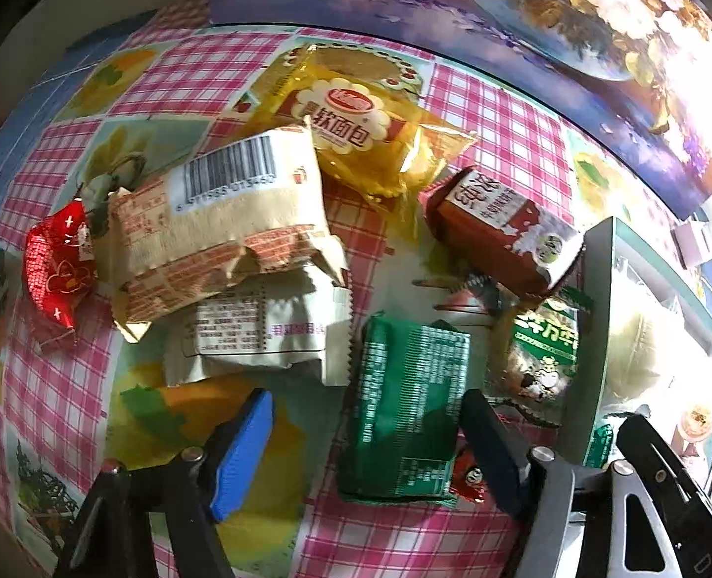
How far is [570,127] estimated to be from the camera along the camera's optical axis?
0.199m

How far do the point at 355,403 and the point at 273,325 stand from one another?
0.043m

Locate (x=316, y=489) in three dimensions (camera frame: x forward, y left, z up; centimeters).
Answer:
(11.2, 1.8, -8.8)

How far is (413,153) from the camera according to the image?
11.9cm

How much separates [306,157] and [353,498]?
12.5 cm

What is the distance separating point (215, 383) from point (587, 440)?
0.580 ft

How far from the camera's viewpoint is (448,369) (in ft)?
0.353

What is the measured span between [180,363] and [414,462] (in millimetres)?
104

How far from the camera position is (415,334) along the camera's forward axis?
0.363 feet

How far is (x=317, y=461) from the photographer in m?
0.116

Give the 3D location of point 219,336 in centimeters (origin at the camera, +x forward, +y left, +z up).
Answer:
(11.0, 5.4, -1.8)

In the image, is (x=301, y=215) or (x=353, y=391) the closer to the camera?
(x=301, y=215)

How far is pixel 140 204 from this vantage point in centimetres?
8.2

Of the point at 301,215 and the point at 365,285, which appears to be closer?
the point at 301,215

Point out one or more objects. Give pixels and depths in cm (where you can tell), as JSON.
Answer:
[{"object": "beige barcoded packet", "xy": [217, 222], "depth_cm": 8.4}, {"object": "white packet", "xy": [262, 335], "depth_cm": 11.1}, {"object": "small red candy", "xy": [467, 474], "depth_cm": 10.6}, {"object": "green packet", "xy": [410, 410], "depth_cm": 10.3}, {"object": "clear cow-print packet", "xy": [539, 355]}, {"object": "red foil sweet", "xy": [57, 266]}]

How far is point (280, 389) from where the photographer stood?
0.403 feet

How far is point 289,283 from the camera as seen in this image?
114mm

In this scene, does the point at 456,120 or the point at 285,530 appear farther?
the point at 456,120
